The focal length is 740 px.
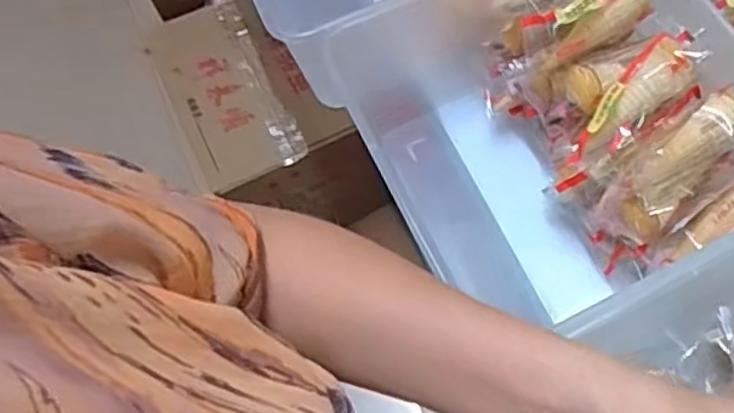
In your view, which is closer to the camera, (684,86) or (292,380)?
(292,380)

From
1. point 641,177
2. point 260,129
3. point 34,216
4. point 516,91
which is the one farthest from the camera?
point 260,129

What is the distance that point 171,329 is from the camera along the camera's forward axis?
265 mm

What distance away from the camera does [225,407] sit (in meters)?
0.27

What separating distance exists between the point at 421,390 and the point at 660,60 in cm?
31.7

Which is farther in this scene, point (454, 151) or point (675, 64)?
point (454, 151)

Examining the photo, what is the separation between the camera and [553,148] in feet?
2.05

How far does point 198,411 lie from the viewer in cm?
26.4

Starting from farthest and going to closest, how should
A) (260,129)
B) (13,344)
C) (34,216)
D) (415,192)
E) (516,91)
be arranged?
(260,129), (415,192), (516,91), (34,216), (13,344)

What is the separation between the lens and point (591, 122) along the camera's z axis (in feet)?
1.81

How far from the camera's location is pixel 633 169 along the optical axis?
0.52m

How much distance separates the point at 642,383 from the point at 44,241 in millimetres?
248

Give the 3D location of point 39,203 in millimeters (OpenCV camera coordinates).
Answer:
(-104, -1, 257)

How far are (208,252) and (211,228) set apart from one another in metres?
0.01

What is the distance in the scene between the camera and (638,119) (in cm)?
54.5

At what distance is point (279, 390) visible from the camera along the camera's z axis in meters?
0.29

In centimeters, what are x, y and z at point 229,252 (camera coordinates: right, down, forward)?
(-6.3, 2.1, 36.4)

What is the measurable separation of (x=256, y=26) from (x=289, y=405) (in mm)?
1214

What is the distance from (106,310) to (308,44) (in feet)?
1.28

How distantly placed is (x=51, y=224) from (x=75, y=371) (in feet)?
0.17

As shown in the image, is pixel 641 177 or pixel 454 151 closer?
pixel 641 177

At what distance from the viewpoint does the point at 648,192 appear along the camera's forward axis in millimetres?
527

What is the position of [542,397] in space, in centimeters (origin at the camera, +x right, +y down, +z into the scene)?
(8.3, 9.0, 34.1)
